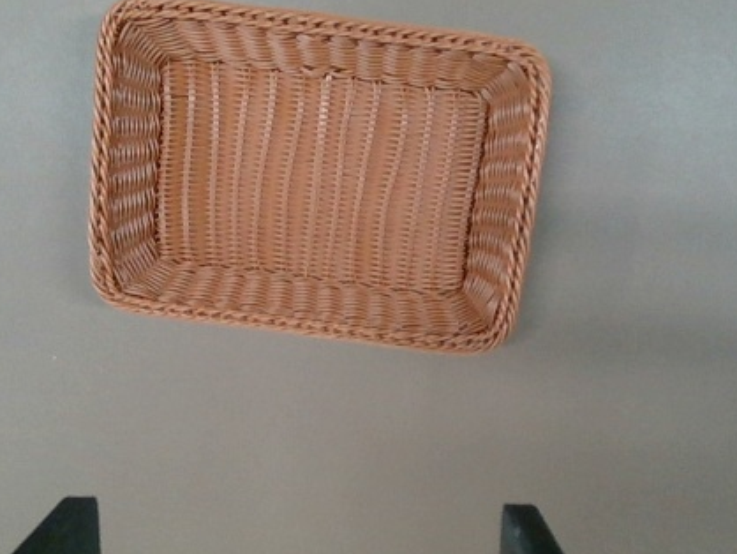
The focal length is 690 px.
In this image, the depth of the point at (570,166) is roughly 59.0 cm.
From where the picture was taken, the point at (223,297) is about 56.5 cm away.
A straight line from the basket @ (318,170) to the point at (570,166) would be 21.6 cm long.
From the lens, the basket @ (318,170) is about 58.7 cm away.
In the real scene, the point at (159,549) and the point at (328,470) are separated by 18.6 cm, point to point.
